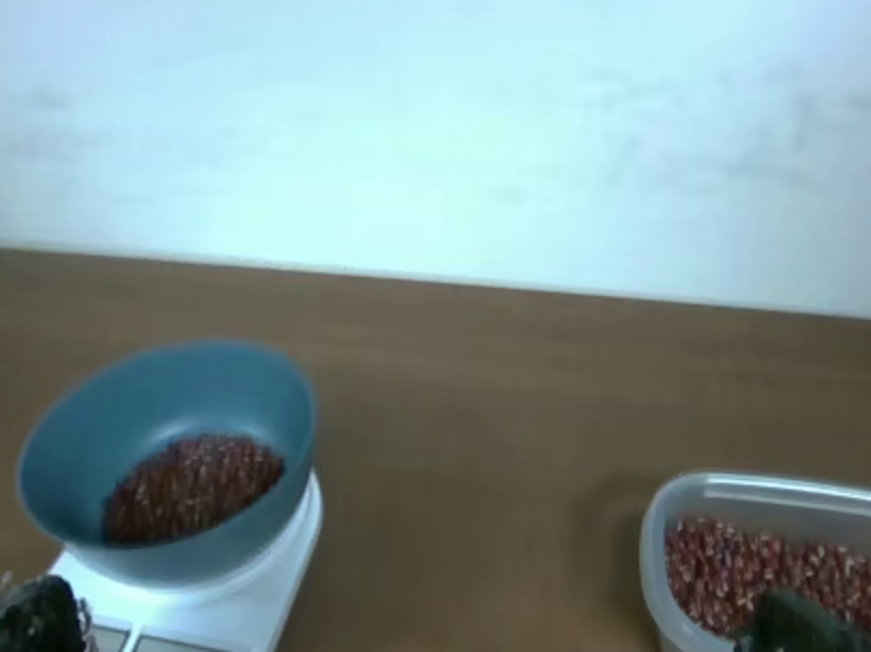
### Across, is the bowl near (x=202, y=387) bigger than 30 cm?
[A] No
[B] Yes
A

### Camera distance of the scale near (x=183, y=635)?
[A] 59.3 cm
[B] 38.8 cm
B

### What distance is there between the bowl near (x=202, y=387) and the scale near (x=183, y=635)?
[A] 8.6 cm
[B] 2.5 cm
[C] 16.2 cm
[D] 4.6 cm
C

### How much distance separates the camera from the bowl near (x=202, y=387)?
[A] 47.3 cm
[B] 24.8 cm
A

